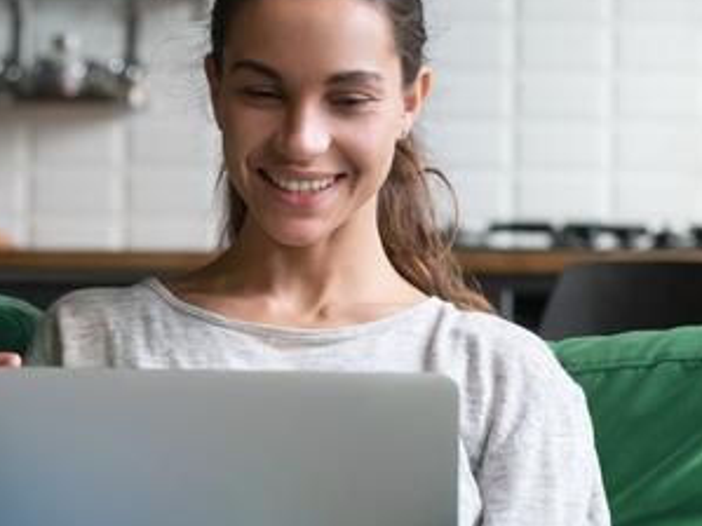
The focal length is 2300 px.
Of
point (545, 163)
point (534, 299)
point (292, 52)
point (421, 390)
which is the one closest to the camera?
point (421, 390)

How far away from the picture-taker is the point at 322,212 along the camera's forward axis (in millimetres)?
1970

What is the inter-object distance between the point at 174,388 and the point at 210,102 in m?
0.70

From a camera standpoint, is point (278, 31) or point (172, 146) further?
point (172, 146)

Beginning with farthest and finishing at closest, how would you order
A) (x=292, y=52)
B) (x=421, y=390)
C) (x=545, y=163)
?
(x=545, y=163)
(x=292, y=52)
(x=421, y=390)

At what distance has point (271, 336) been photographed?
1.98 m

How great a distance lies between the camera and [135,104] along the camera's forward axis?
5104 millimetres

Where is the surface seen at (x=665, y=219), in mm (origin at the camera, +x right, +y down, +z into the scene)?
(684, -94, 5027)

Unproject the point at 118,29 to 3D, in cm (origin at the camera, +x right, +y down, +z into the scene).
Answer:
(-52, -52, 516)

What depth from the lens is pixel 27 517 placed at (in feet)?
5.30

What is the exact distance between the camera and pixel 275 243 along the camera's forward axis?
6.73ft

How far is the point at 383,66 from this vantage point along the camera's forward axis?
6.50ft

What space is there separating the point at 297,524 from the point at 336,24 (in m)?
0.53

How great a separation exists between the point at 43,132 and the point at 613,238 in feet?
4.23

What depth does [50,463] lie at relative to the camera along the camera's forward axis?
1606mm

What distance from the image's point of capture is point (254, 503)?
1.60 m

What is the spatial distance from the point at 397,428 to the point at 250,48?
492 millimetres

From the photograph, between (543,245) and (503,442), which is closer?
(503,442)

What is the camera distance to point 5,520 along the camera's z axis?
162cm

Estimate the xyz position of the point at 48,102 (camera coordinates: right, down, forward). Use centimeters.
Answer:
(-67, -36, 510)

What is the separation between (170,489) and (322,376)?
0.13m

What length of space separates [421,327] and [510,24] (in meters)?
3.15

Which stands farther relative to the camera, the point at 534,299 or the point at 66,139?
the point at 66,139
